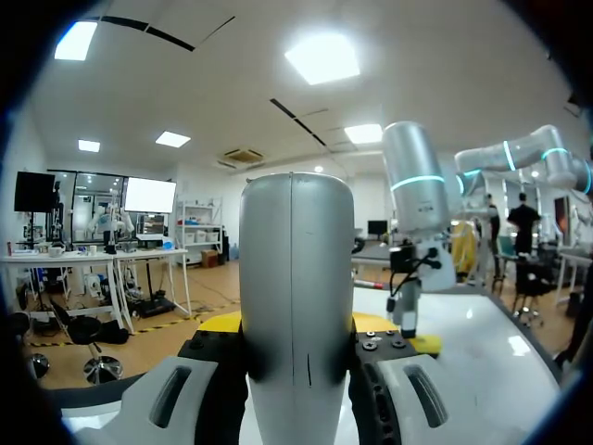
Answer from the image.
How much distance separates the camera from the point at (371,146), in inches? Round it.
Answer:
138 inches
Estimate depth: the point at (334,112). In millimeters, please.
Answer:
2439 millimeters
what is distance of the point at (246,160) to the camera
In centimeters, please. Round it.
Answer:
445 centimeters
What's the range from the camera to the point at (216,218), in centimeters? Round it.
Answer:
493 centimeters
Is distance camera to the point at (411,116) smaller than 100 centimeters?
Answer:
no
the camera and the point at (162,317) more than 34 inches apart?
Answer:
yes
